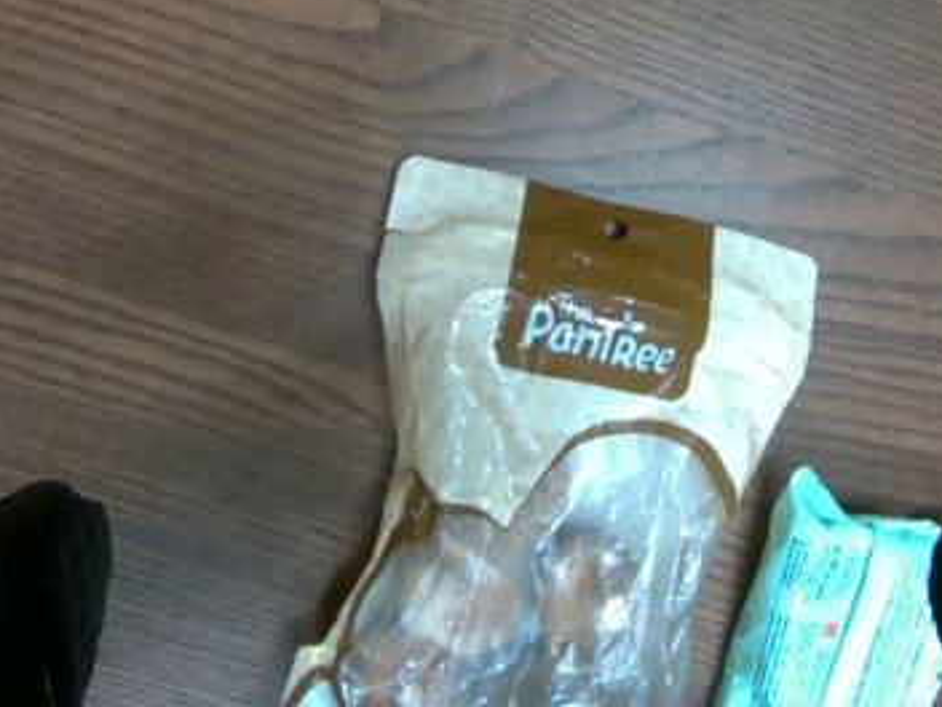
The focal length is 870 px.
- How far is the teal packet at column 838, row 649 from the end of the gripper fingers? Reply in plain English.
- The gap from the gripper tips to the teal packet at column 838, row 649 is around 9.7 inches.
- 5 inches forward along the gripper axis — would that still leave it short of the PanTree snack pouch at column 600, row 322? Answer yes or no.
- Yes.
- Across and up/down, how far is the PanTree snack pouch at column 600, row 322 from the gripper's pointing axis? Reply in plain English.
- The sideways and vertical offset from the gripper's axis to the PanTree snack pouch at column 600, row 322 is 1.2 inches to the right and 3.2 inches down.
